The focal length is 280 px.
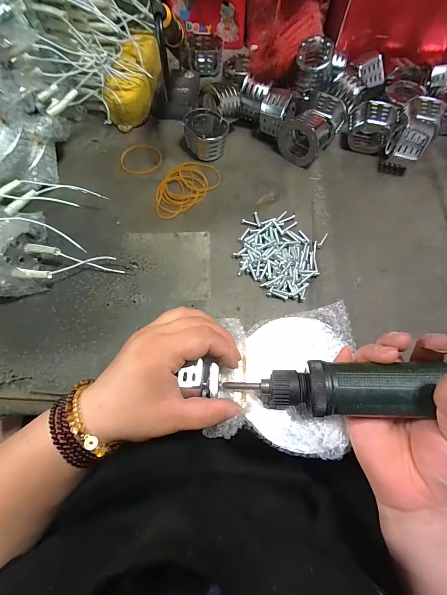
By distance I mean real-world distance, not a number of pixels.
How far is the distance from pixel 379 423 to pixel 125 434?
193mm

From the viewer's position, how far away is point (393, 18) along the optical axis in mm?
432

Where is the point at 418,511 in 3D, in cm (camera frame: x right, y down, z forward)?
(13.7, 15.1, 19.8)

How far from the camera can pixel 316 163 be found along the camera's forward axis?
0.394 metres

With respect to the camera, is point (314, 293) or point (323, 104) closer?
point (314, 293)

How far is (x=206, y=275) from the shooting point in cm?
31.6

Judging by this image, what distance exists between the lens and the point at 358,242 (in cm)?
34.3

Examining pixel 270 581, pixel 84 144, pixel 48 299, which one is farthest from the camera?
pixel 84 144

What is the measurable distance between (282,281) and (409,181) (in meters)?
0.252

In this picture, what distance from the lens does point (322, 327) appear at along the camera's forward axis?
27.4 centimetres

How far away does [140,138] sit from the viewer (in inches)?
15.79

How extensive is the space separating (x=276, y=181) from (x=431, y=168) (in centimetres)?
22.1

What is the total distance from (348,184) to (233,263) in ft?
0.658

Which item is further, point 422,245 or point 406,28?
point 406,28

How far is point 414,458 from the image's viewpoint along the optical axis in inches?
8.01

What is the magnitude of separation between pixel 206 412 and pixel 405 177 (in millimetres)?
408

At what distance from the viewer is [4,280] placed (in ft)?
0.918

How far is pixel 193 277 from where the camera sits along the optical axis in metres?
0.313

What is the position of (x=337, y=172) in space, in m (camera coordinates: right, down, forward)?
(0.157, -0.172, 0.388)

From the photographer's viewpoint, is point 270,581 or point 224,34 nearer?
point 270,581

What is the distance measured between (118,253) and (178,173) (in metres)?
0.141

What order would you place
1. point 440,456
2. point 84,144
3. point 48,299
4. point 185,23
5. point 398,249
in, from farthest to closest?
point 185,23 > point 84,144 > point 398,249 > point 48,299 > point 440,456

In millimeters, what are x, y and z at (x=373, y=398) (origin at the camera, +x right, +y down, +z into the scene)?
(107, 72, 202)
